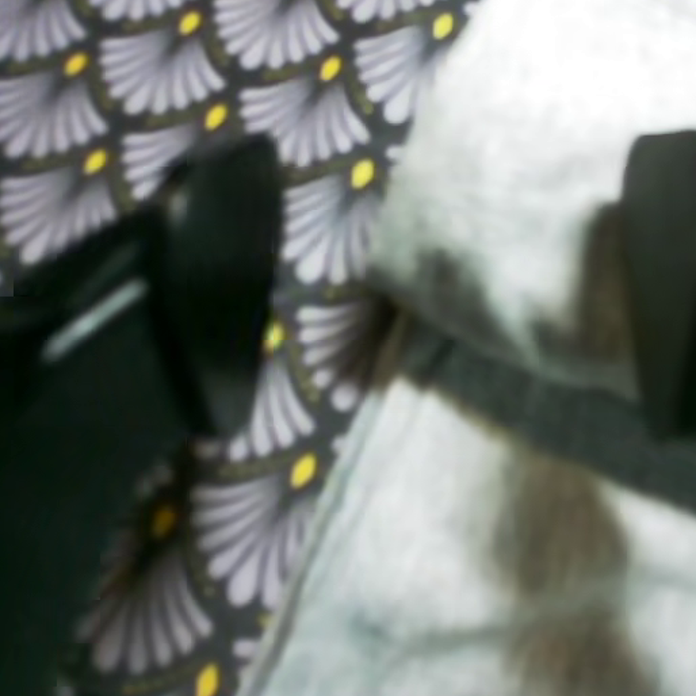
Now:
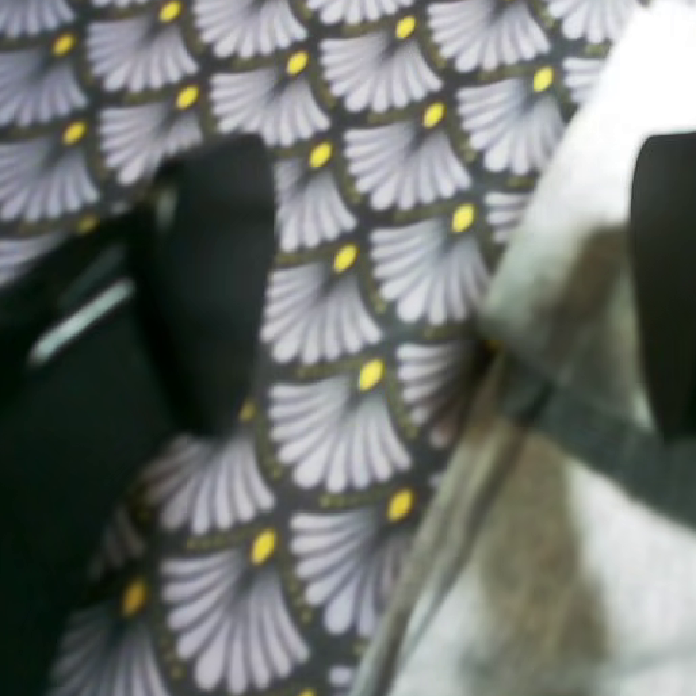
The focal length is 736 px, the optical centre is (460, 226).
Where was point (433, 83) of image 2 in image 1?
[330, 36]
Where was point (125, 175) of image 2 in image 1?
[9, 147]
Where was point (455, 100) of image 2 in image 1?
[352, 52]
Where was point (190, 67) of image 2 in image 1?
[77, 32]
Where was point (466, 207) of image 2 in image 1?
[365, 162]
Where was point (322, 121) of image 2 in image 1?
[217, 81]
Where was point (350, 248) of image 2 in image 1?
hidden
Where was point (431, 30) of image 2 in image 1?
out of view
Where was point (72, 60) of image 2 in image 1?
out of view
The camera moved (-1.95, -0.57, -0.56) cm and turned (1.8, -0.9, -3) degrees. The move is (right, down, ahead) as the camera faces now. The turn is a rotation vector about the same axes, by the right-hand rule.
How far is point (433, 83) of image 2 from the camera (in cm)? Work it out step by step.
Match in image 1: (330, 36)
Lens distortion: small
Without the rotation = (330, 36) rotated by (-1.8, 0.9, 3) degrees = (352, 55)
Parallax in x = 352 - 433 = -81 px
Pixels from centre = 352 - 460 = -108 px
Depth = (focal length * move right - pixels from centre * move ahead) / parallax = (736 * (-1.95) - (-108) * (-0.56)) / (-81) = (-1435.2 - 60.48) / (-81) = -1495.68 / (-81) = 18.5 cm
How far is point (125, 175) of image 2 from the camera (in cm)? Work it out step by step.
Match in image 1: (9, 147)
Lens distortion: small
Without the rotation = (9, 147) rotated by (-1.8, 0.9, 3) degrees = (30, 148)
Parallax in x = 30 - 125 = -95 px
Pixels from centre = 30 - 460 = -430 px
Depth = (focal length * move right - pixels from centre * move ahead) / parallax = (736 * (-1.95) - (-430) * (-0.56)) / (-95) = (-1435.2 - 240.8) / (-95) = -1676 / (-95) = 17.6 cm
